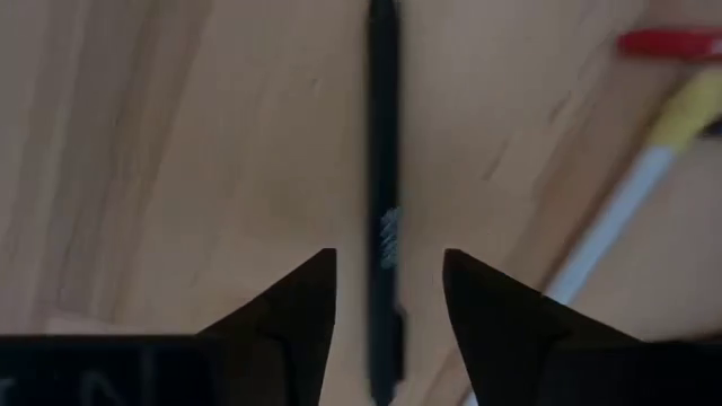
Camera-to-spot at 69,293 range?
11.0 centimetres.

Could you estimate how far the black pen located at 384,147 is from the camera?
10.2 centimetres.

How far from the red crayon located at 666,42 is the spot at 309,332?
12.4 centimetres.

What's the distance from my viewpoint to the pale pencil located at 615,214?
12.1 centimetres.

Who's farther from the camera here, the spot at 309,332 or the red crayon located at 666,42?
The red crayon located at 666,42.

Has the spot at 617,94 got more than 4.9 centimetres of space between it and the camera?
Yes.

